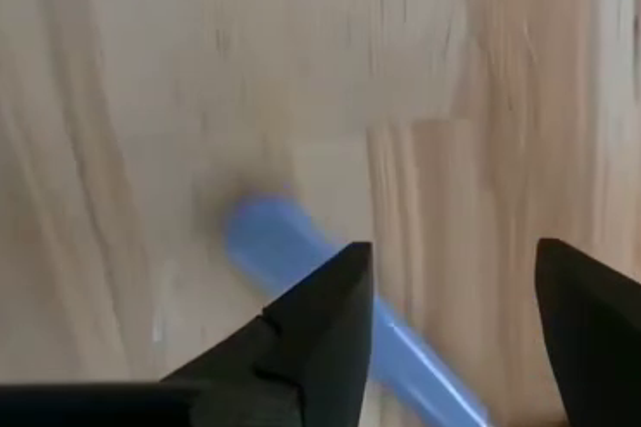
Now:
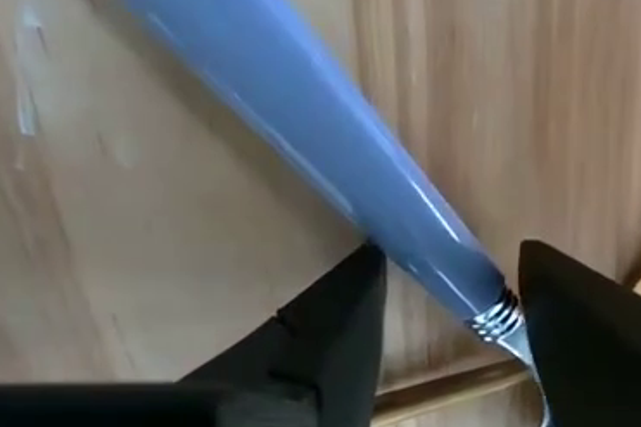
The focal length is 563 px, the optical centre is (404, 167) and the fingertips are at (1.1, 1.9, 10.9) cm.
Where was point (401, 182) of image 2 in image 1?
[406, 346]
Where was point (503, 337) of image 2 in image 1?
out of view
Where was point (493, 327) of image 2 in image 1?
out of view
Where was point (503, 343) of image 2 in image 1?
out of view
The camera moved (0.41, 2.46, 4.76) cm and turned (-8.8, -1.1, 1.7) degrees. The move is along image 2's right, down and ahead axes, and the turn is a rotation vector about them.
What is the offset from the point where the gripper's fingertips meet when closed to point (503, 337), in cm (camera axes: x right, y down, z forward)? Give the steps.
In image 1: out of view, so can't triangulate
Depth ≈ 11.1 cm
Right of the camera = (x - centre x) * depth / focal length = (503 - 404) * 11.1 / 563 = 2.0 cm
Down from the camera = (y - centre y) * depth / focal length = (337 - 167) * 11.1 / 563 = 3.4 cm
From the fingertips = (right, down, depth) - fingertips = (2.0, 3.4, 11.1) - (1.1, 1.9, 10.9) = (0.9, 1.5, 0.2) cm
Between the fingers? maybe
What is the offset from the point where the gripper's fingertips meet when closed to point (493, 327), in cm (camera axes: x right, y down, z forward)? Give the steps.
In image 1: out of view, so can't triangulate
Depth ≈ 10.9 cm
Right of the camera = (x - centre x) * depth / focal length = (493 - 404) * 10.9 / 563 = 1.7 cm
Down from the camera = (y - centre y) * depth / focal length = (327 - 167) * 10.9 / 563 = 3.1 cm
From the fingertips = (right, down, depth) - fingertips = (1.7, 3.1, 10.9) - (1.1, 1.9, 10.9) = (0.6, 1.2, 0.0) cm
Between the fingers? maybe
